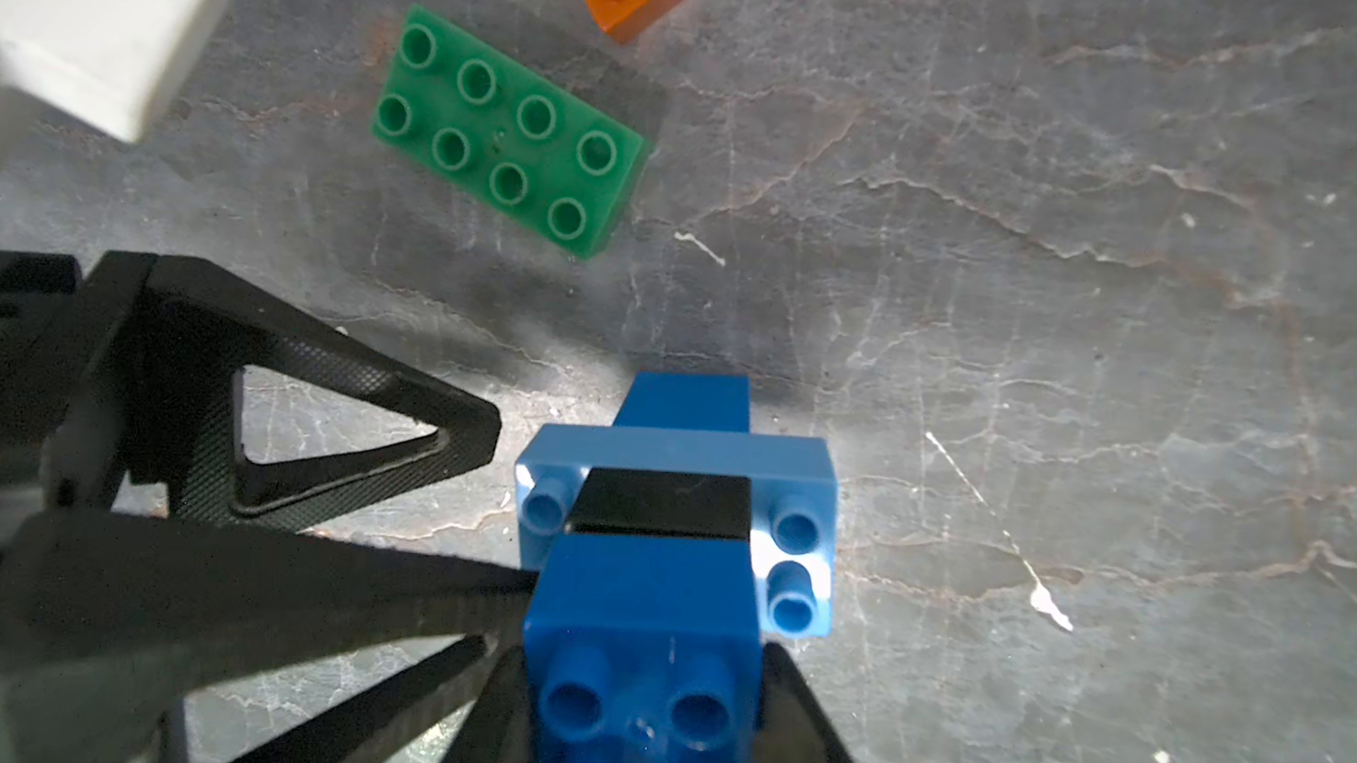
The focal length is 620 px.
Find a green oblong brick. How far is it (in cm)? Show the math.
Pixel: (511, 146)
Edge pixels: (391, 67), (623, 205)
Span in the image = sqrt((623 - 391)**2 + (205 - 67)**2) = 270 px
Real span ~ 6.5 cm
Distance from the camera = focal length * real span / span in the image = 620 * 6.5 / 270 = 14.9 cm
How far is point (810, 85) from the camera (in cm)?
15.4
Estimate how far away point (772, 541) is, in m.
0.12
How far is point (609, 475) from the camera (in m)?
0.12
